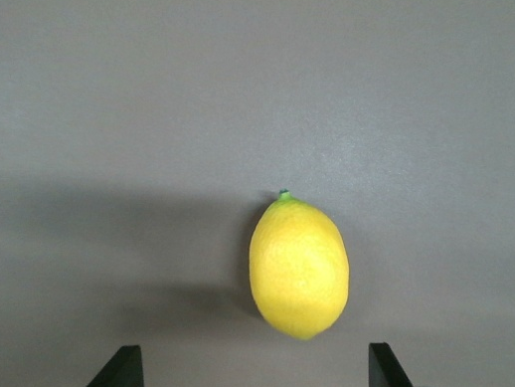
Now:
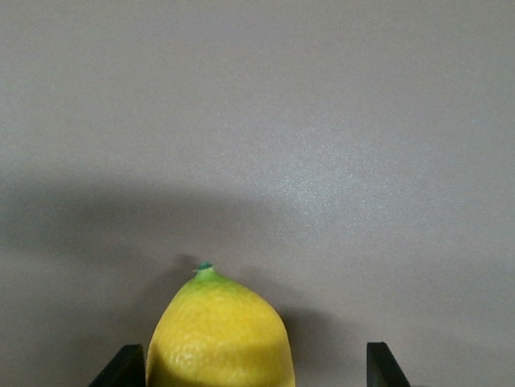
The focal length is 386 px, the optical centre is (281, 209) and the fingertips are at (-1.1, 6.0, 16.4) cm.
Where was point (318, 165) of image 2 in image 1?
[355, 124]
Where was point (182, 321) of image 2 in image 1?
[275, 223]
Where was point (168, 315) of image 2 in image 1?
[263, 222]
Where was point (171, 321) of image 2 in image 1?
[267, 224]
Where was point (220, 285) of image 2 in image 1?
[296, 201]
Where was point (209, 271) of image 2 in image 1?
[287, 194]
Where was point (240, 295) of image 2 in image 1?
[310, 208]
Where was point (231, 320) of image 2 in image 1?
[307, 222]
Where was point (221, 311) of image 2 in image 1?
[300, 216]
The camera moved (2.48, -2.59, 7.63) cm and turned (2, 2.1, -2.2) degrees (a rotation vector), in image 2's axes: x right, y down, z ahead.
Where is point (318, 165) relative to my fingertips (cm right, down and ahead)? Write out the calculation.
In image 1: (355, 124)
Lens distortion: small
Without the rotation = (355, 124) rotated by (-2, -2.1, 2.2) degrees = (343, 141)
Shift in x = 343 - 318 = 25 px
Pixels from centre = 343 - 281 = 62 px
Depth = (focal length × move right - pixels from centre × move ahead) / shift = (386 × 2.48 - 62 × 7.63) / 25 = (957.28 - 473.06) / 25 = 484.22 / 25 = 19.4 cm
Right of the camera = (x - centre x) × depth / focal length = (318 - 281) × 19.4 / 386 = 1.9 cm
Down from the camera = (y - centre y) × depth / focal length = (165 - 209) × 19.4 / 386 = -2.2 cm
From the fingertips = (right, down, depth) - fingertips = (1.9, -2.2, 19.4) - (-1.1, 6.0, 16.4) = (3.0, -8.2, 3.0) cm
Between the fingers? no
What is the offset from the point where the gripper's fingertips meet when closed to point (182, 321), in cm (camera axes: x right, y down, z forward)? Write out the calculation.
In image 1: (275, 223)
Lens distortion: small
Without the rotation = (275, 223) rotated by (-2, -2.1, 2.2) degrees = (260, 236)
Shift in y = 236 - 321 = -85 px
Pixels from centre = 236 - 209 = 27 px
Depth = (focal length × move down - pixels from centre × move ahead) / shift = (386 × (-2.59) - 27 × 7.63) / (-85) = (-999.74 - 206.01) / (-85) = -1205.75 / (-85) = 14.2 cm
Right of the camera = (x - centre x) × depth / focal length = (182 - 281) × 14.2 / 386 = -3.6 cm
Down from the camera = (y - centre y) × depth / focal length = (321 - 209) × 14.2 / 386 = 4.1 cm
From the fingertips = (right, down, depth) - fingertips = (-3.6, 4.1, 14.2) - (-1.1, 6.0, 16.4) = (-2.5, -1.9, -2.2) cm
Between the fingers? no
